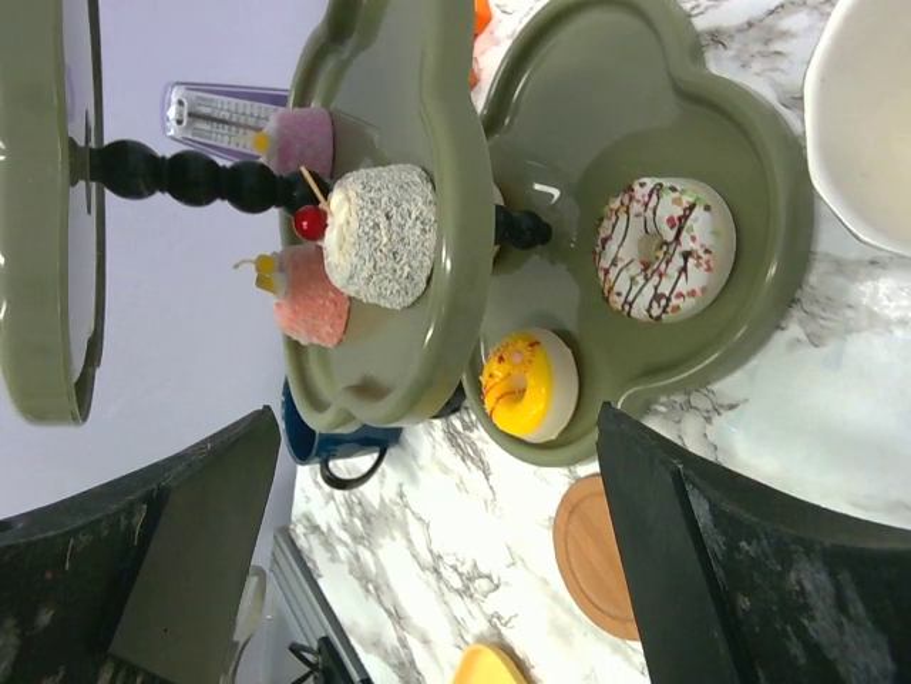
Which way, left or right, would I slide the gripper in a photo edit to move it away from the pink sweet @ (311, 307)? Right
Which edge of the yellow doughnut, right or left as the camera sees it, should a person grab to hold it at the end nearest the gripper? Left
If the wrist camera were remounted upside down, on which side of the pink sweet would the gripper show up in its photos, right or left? Left
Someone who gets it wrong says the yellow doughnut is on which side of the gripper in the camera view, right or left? Left
